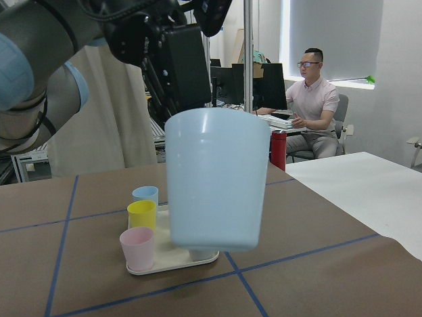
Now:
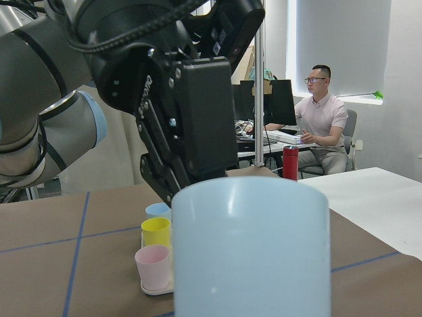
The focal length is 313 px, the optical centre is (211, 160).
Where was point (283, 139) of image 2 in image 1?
[275, 124]
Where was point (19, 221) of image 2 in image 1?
[7, 203]
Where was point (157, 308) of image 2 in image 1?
[142, 287]
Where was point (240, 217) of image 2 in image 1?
moved
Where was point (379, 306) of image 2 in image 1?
[356, 285]
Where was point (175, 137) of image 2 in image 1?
moved
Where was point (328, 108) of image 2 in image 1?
[320, 92]
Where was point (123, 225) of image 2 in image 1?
[111, 207]
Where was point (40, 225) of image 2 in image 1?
[28, 207]
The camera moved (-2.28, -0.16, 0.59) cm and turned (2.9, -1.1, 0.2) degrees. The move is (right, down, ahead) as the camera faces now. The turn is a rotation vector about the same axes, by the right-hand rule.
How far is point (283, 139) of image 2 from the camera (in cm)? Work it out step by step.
Match in image 1: (275, 124)
Lens distortion: small
With the camera's turn undone = (275, 124) rotated by (-2.9, 1.1, -0.2) degrees = (281, 140)
Parallax in x = 281 − 283 = -2 px, too small to triangulate
Depth by eye ≈ 232.4 cm
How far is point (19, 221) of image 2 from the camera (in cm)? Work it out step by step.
Match in image 1: (7, 203)
Lens distortion: small
With the camera's turn undone = (7, 203) rotated by (-2.9, 1.1, -0.2) degrees = (14, 219)
Parallax in x = 14 − 19 = -5 px, too small to triangulate
Depth by eye ≈ 108.2 cm
